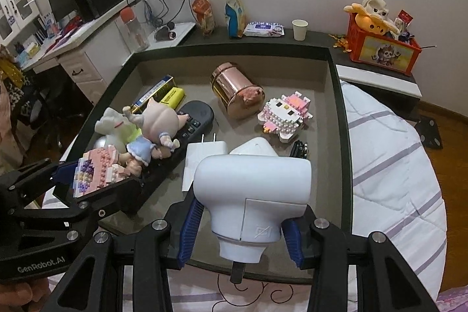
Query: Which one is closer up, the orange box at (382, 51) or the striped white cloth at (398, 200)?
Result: the striped white cloth
